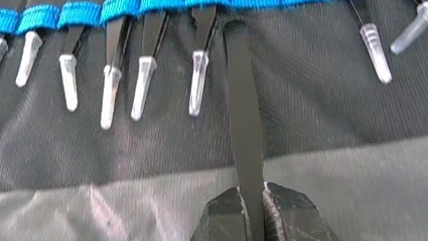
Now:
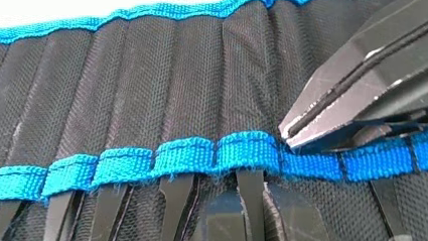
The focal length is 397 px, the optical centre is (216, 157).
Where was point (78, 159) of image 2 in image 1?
out of view
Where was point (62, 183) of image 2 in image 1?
[116, 10]
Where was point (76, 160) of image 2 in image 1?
out of view
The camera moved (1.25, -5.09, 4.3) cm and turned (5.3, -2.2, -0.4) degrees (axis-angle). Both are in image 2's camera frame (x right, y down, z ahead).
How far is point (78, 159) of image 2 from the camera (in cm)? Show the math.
Same point in image 1: out of view, so can't triangulate
Depth by eye ≈ 11.8 cm
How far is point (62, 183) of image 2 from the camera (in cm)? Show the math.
Same point in image 1: (116, 10)
Lens distortion: small
Without the rotation = (116, 10) rotated by (-5.3, 2.2, 0.4) degrees = (136, 51)
Parallax in y = 51 - 183 = -132 px
Pixels from centre = 51 - 157 = -106 px
Depth = (focal length · move down - pixels from centre · move ahead) / parallax = (397 · (-5.09) - (-106) · 4.3) / (-132) = (-2020.73 - (-455.8)) / (-132) = -1564.93 / (-132) = 11.9 cm
